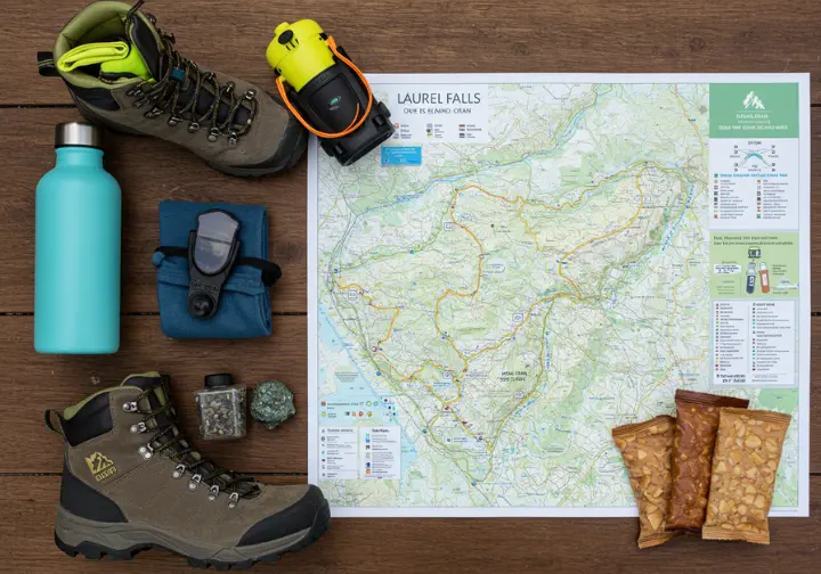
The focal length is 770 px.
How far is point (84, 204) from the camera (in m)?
0.784
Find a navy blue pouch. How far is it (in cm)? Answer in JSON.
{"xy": [234, 292], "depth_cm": 80.9}
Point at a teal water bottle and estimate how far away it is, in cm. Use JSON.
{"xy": [78, 249], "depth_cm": 78.4}
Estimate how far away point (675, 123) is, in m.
0.851
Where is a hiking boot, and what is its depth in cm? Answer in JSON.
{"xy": [167, 489], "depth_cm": 80.8}
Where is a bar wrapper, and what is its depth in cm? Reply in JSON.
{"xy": [694, 456], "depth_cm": 82.5}
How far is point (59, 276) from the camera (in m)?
0.783
